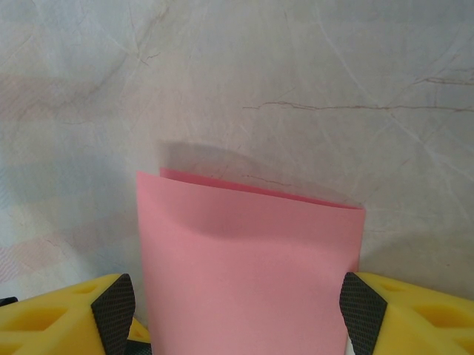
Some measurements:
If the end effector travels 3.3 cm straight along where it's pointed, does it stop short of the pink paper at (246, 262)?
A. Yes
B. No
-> B
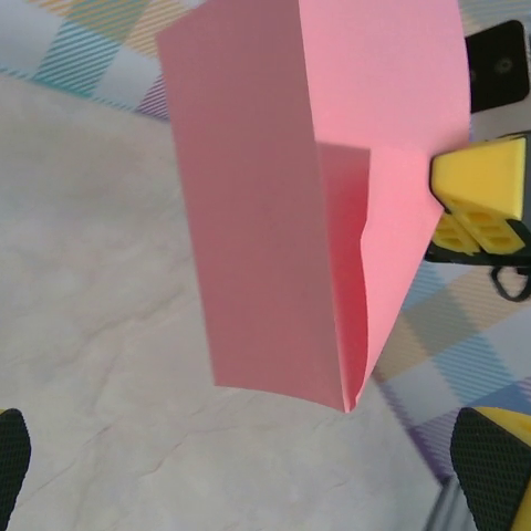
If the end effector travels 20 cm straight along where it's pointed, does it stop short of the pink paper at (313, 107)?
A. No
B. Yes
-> A
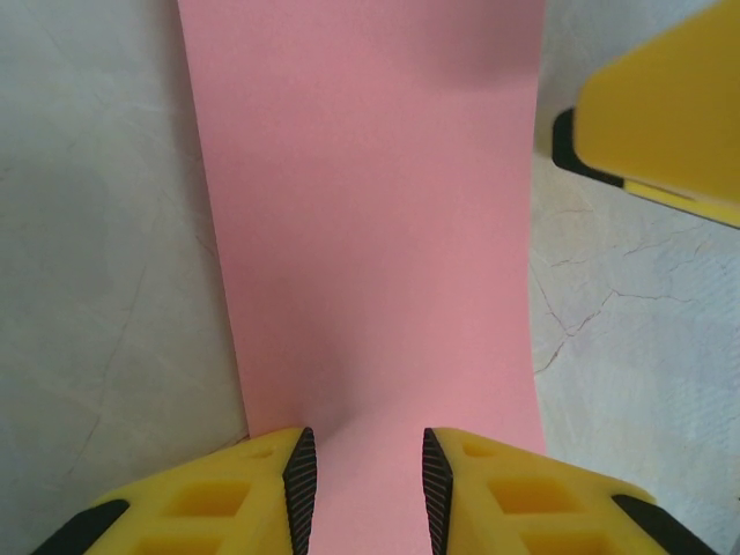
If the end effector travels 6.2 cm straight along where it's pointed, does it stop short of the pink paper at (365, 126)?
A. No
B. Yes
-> A
